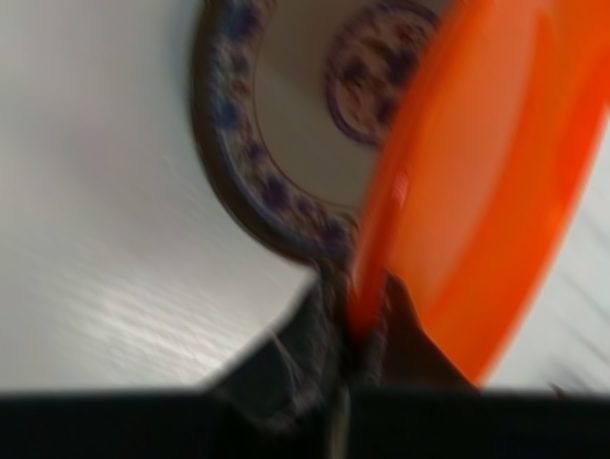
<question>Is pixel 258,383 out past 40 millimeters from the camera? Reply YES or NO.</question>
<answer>YES</answer>
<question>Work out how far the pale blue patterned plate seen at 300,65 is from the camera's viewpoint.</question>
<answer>around 212 millimeters</answer>
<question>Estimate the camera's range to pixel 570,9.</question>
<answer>around 176 millimeters</answer>
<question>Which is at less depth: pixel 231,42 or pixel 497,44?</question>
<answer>pixel 497,44</answer>
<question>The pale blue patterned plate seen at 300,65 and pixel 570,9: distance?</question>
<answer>around 87 millimeters</answer>
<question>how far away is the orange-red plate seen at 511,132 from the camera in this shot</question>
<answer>around 186 millimeters</answer>
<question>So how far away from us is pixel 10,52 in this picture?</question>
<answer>around 185 millimeters</answer>
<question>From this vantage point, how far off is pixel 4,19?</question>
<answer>around 181 millimeters</answer>
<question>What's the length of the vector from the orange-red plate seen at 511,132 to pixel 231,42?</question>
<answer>around 89 millimeters</answer>
